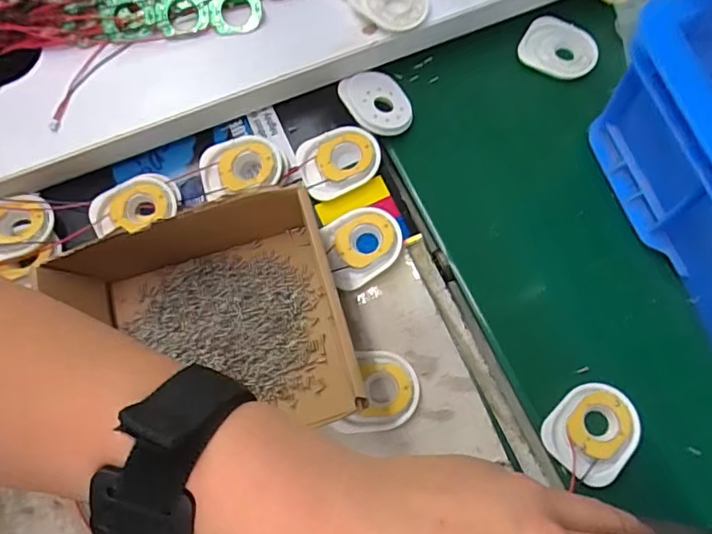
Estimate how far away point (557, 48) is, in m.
0.412
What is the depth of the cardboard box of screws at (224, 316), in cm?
32.2
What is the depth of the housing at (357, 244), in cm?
36.0
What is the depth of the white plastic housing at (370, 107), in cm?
40.0
